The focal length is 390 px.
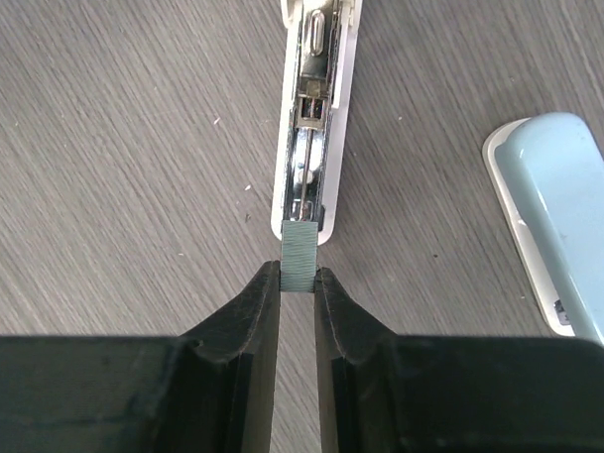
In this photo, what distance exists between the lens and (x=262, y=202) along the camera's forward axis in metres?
0.19

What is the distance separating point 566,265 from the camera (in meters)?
0.14

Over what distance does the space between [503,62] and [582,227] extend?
7.9 centimetres

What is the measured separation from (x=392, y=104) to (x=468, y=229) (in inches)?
2.71

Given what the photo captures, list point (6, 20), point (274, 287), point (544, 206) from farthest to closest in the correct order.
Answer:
point (6, 20)
point (544, 206)
point (274, 287)

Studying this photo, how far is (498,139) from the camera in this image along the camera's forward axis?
164 millimetres

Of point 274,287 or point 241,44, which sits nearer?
point 274,287

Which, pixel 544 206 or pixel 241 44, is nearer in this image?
pixel 544 206

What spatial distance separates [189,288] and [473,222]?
5.71 inches

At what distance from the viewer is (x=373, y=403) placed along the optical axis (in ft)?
0.13

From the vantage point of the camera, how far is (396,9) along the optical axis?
0.546ft

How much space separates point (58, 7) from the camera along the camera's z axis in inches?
7.03

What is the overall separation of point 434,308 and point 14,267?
0.22 meters

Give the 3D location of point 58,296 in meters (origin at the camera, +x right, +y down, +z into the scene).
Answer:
(-0.133, 0.038, 0.210)

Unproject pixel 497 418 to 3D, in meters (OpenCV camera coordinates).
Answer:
(0.015, 0.015, 0.030)

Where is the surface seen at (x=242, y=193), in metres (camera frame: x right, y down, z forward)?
(-0.029, -0.016, 0.189)

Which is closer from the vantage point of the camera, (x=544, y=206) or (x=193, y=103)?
(x=544, y=206)

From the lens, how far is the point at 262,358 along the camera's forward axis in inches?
3.17

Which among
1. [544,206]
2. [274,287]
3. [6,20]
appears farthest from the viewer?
[6,20]

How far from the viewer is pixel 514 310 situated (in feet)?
0.62

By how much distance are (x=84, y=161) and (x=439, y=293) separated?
7.42 inches

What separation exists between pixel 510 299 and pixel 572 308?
4.3 cm

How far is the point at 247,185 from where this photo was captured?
18.8cm
